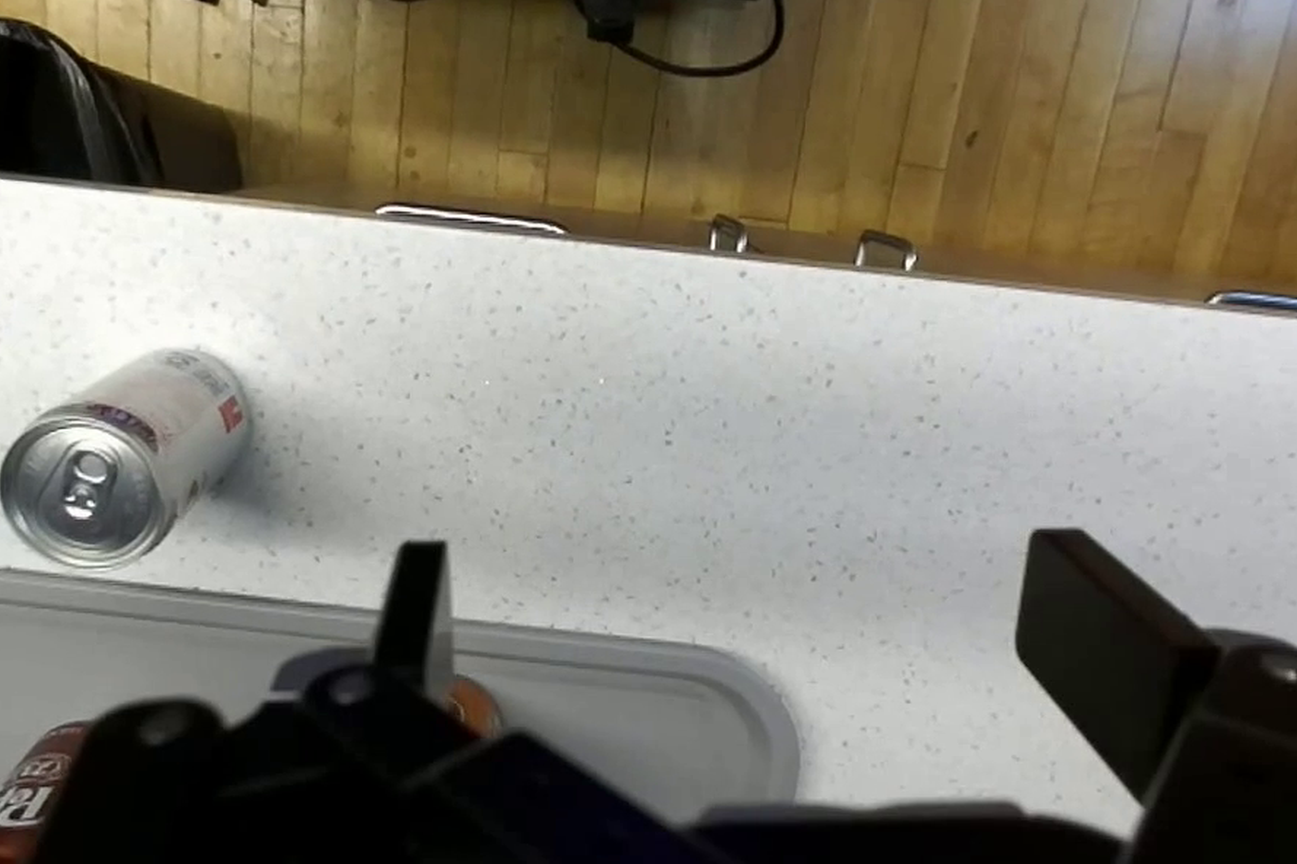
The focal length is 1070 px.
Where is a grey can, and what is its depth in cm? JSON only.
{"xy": [121, 453], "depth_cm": 34.6}
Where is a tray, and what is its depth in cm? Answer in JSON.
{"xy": [5, 654], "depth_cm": 47.7}
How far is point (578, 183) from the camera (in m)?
1.212
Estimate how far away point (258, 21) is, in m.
1.163
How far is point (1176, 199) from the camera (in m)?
1.207
